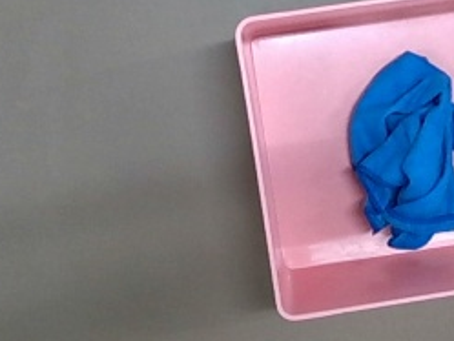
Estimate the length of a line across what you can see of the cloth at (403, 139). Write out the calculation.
Real size ≈ 14.8 cm
Endpoints: (374, 77), (447, 230)
Size in the image = √((447 - 374)² + (230 - 77)²) = 170 px
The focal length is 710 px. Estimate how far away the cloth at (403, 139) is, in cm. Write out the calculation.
Distance from the camera = focal length × real size / size in the image = 710 × 14.8 / 170 = 61.8 cm
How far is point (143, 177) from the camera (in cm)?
63.7
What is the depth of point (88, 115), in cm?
62.8
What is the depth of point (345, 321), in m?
0.661
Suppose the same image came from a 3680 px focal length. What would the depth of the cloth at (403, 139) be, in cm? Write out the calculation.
Distance from the camera = focal length × real size / size in the image = 3680 × 14.8 / 170 = 320.4 cm
